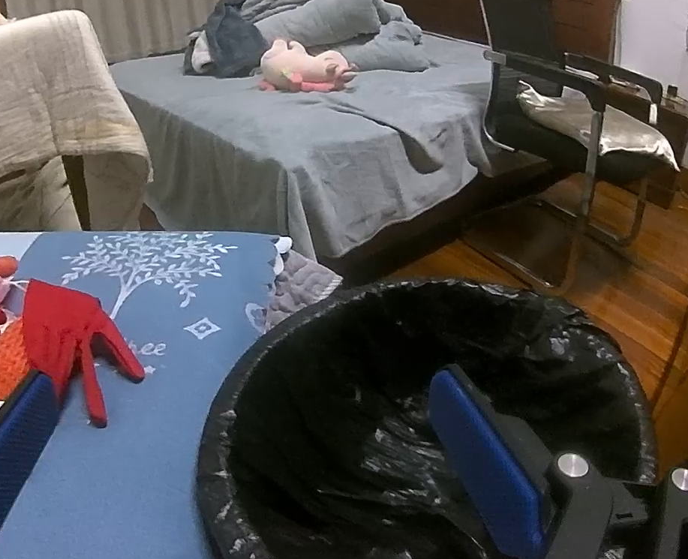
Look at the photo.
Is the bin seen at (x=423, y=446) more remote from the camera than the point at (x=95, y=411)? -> yep
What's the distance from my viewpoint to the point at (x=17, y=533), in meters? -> 0.220 m
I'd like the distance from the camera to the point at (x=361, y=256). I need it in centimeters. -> 120.7 cm
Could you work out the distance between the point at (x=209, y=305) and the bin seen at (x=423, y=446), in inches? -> 10.3 in
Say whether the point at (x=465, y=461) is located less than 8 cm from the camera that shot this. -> nope
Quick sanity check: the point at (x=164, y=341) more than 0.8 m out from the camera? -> nope
